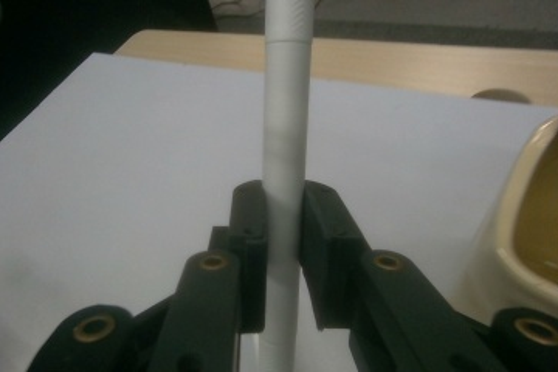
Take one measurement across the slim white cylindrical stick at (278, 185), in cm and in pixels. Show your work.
Real size ~ 1.1 cm
Edges: (263, 185), (303, 186)
Size in the image = sqrt((303 - 263)**2 + (186 - 185)**2) = 40 px
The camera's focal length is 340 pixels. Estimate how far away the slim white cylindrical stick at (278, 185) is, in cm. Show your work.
Distance from the camera = focal length * real size / size in the image = 340 * 1.1 / 40 = 9.4 cm
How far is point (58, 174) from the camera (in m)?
0.380
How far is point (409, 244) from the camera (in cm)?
23.0
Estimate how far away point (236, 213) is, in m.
0.082
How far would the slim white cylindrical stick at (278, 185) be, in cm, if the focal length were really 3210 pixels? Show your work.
Distance from the camera = focal length * real size / size in the image = 3210 * 1.1 / 40 = 88.3 cm
